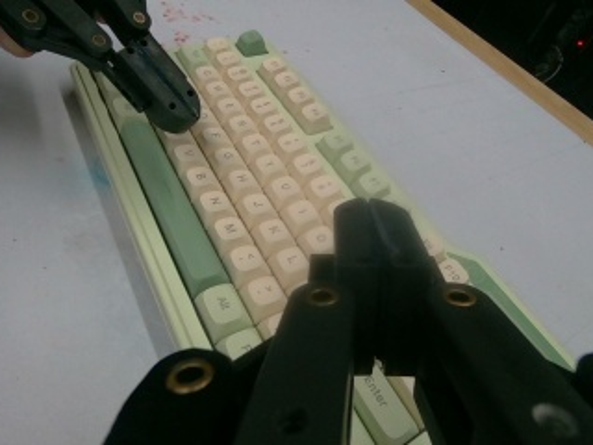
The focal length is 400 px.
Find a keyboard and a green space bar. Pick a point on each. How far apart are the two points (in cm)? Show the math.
Keyboard: at (232, 188), depth ≈ 21.2 cm
Green space bar: at (201, 267), depth ≈ 17.9 cm
Difference in the image plane ≈ 3.9 cm
Depth difference = 21.2 - 17.9 = 3.3 cm
Total distance = sqrt(difference in the image plane^2 + depth difference^2) = sqrt(3.9^2 + 3.3^2) = 5.1 cm
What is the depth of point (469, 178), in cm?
31.4
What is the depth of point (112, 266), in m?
0.199
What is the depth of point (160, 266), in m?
0.182
